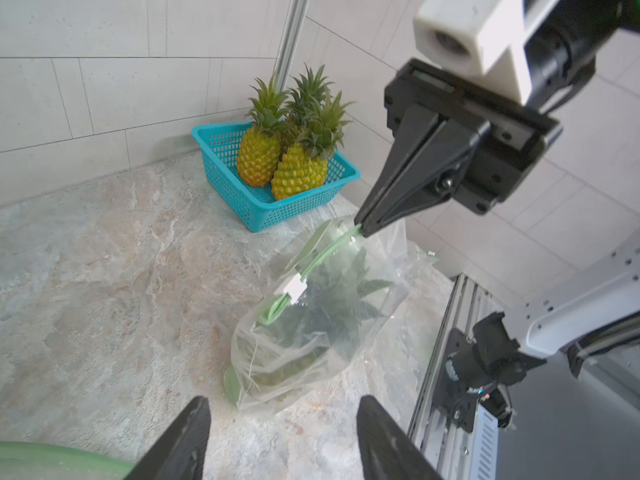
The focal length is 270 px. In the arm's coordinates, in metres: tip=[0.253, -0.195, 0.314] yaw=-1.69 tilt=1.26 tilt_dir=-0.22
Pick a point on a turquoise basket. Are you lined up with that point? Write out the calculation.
Turquoise basket: at (266, 208)
Spot straight below the gripper: below the image
Offset right in the image ≈ 0.025 m
Offset up in the image ≈ 0.360 m
Image right, in the arm's axes = (cos(yaw), sin(yaw)) = (cos(-1.69), sin(-1.69)) = (-0.119, -0.993)
Image up, in the arm's axes = (-sin(yaw), cos(yaw)) = (0.993, -0.119)
Move = offset right × image right + offset up × image up = 0.025 × (-0.119, -0.993) + 0.360 × (0.993, -0.119) = (0.355, -0.068) m
New position = tip + move = (0.253, -0.195) + (0.355, -0.068) = (0.608, -0.263) m
Length of the move = √(0.355² + (-0.068)²) = 0.361 m
Lined up (within 0.02 m)? 0.361 ≥ 0.02, so no
